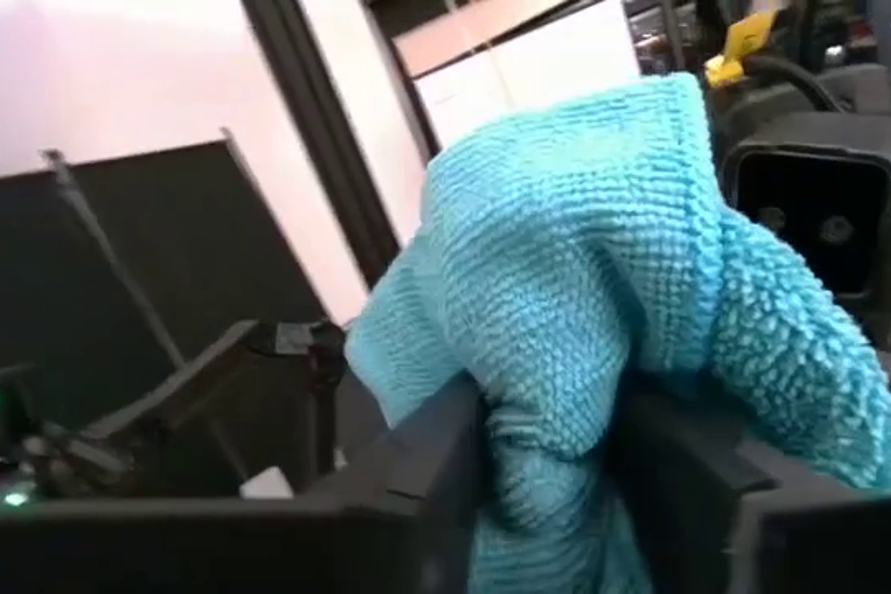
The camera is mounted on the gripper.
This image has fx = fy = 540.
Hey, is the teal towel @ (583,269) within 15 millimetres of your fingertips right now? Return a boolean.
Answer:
false
